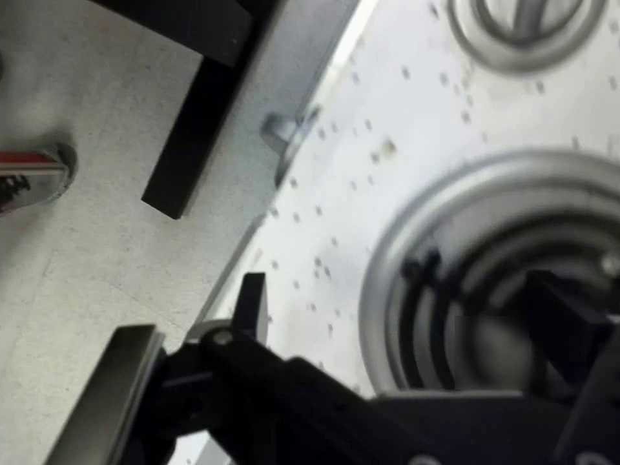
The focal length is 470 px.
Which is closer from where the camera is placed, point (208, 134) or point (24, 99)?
point (208, 134)

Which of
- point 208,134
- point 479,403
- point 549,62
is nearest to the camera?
point 479,403

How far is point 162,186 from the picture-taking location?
2.699 ft

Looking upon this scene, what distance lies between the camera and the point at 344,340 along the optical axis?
0.686 feet

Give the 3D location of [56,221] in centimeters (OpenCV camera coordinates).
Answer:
(-48.2, -2.2, 90.8)

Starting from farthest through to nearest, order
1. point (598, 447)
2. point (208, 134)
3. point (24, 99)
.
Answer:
point (24, 99)
point (208, 134)
point (598, 447)

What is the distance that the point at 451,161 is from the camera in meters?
0.189

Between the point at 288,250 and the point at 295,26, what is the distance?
644 mm

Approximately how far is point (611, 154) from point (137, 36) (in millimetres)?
818

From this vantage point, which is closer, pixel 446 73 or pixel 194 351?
pixel 194 351

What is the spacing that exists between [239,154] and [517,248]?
0.675 m

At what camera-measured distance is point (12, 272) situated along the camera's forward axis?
37.32 inches

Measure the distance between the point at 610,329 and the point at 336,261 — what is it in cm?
10.9

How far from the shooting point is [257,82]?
78.4 cm

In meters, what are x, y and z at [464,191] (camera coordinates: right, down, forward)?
(0.060, -0.016, 0.185)

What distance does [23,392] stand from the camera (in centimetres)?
98.9

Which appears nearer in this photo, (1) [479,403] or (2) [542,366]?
(1) [479,403]

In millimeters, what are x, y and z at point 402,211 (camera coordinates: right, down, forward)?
(38, -9, 196)

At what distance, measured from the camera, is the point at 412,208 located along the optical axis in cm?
19.4

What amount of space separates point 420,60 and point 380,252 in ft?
0.255

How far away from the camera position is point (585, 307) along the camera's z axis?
0.419 feet

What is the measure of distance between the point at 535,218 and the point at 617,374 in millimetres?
94

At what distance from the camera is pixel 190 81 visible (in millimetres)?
806
